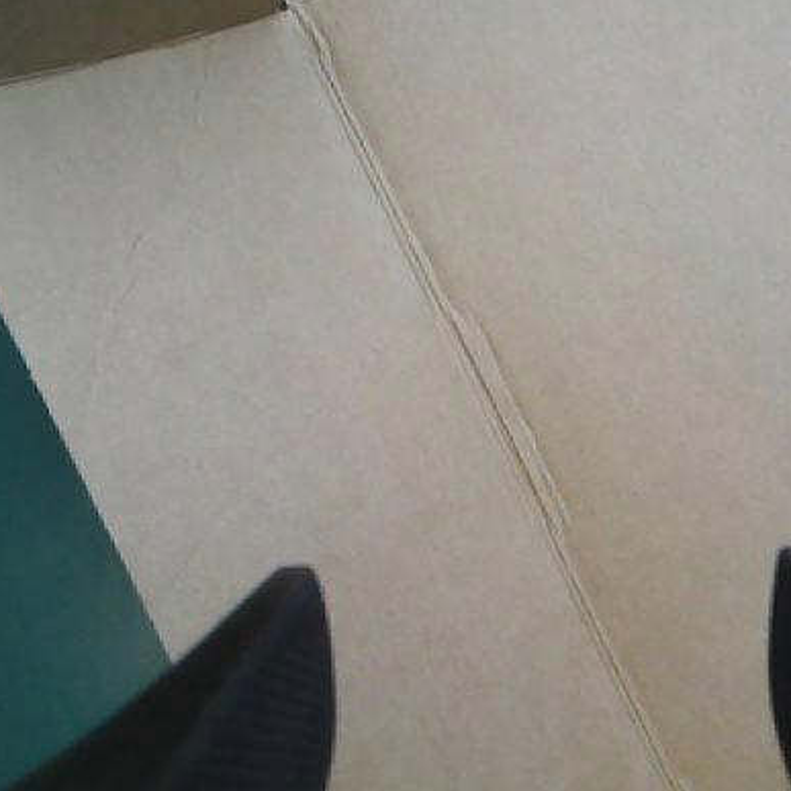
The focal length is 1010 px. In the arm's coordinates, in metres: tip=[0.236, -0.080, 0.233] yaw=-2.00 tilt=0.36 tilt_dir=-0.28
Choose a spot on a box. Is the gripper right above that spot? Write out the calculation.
Box: pixel (509, 420)
Going straight down, the gripper lands at: (577, 472)
Gap right in the picture ≈ -0.018 m
Gap up in the picture ≈ 0.016 m
Picture right, in the arm's axes = (cos(yaw), sin(yaw)) = (cos(-2.00), sin(-2.00)) = (-0.416, -0.909)
Picture up, in the arm's axes = (-sin(yaw), cos(yaw)) = (0.909, -0.416)
Move = gap right * picture right + gap up * picture up = -0.018 * (-0.416, -0.909) + 0.016 * (0.909, -0.416) = (0.022, 0.010) m
Target = tip + move = (0.236, -0.080) + (0.022, 0.010) = (0.258, -0.070) m
Distance to move = sqrt(0.022^2 + 0.010^2) = 0.024 m
Lined up (within 0.02 m)? 0.024 >= 0.02, so no
